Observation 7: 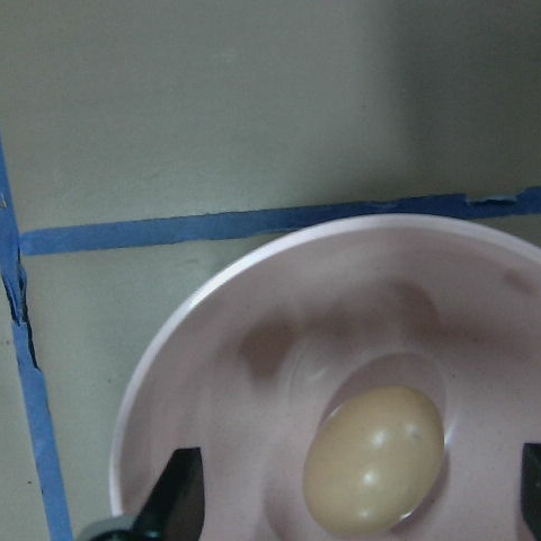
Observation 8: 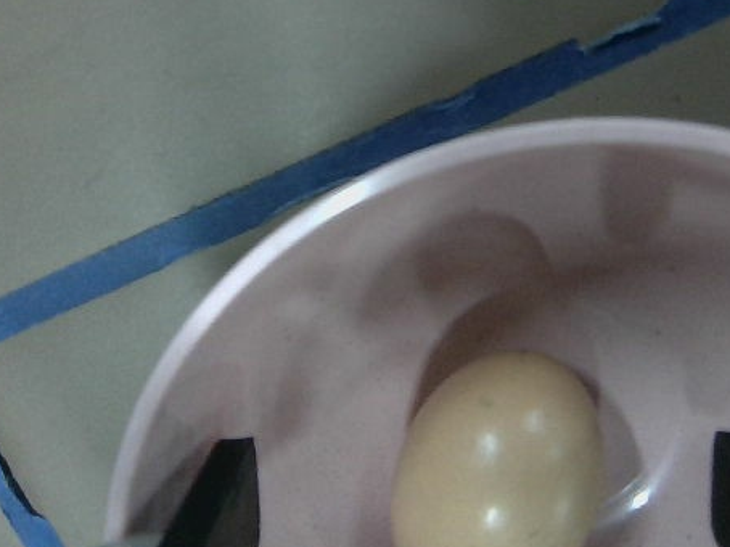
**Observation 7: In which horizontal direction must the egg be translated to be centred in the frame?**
left

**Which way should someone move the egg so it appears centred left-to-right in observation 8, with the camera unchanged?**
left

